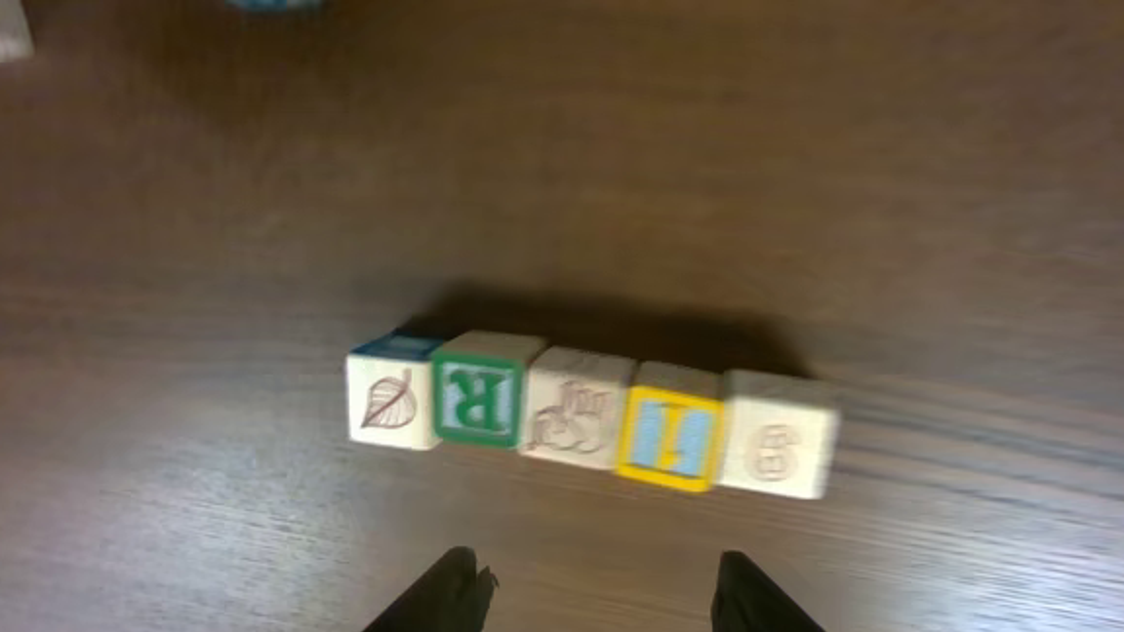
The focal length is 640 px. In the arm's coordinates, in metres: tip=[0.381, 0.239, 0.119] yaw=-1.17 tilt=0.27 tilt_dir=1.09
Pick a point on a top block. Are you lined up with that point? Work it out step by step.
Top block: pixel (479, 361)
Going straight down, the gripper lands at: (652, 394)
Gap right in the picture ≈ -0.055 m
Gap up in the picture ≈ 0.007 m
Picture right, in the arm's axes = (cos(yaw), sin(yaw)) = (cos(-1.17), sin(-1.17)) = (0.390, -0.921)
Picture up, in the arm's axes = (-sin(yaw), cos(yaw)) = (0.921, 0.390)
Move = gap right × picture right + gap up × picture up = -0.055 × (0.390, -0.921) + 0.007 × (0.921, 0.390) = (-0.015, 0.053) m
Target = tip + move = (0.381, 0.239) + (-0.015, 0.053) = (0.366, 0.292) m
Length of the move = √((-0.015)² + 0.053²) = 0.055 m
Lined up (within 0.02 m)? 0.055 ≥ 0.02, so no
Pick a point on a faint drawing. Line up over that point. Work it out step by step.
Faint drawing: pixel (393, 402)
Going straight down, the gripper lands at: (652, 394)
Gap right in the picture ≈ -0.085 m
Gap up in the picture ≈ -0.008 m
Picture right, in the arm's axes = (cos(yaw), sin(yaw)) = (cos(-1.17), sin(-1.17)) = (0.390, -0.921)
Picture up, in the arm's axes = (-sin(yaw), cos(yaw)) = (0.921, 0.390)
Move = gap right × picture right + gap up × picture up = -0.085 × (0.390, -0.921) + (-0.008) × (0.921, 0.390) = (-0.041, 0.075) m
Target = tip + move = (0.381, 0.239) + (-0.041, 0.075) = (0.340, 0.314) m
Length of the move = √((-0.041)² + 0.075²) = 0.085 m
Lined up already (within 0.02 m)? 0.085 ≥ 0.02, so no
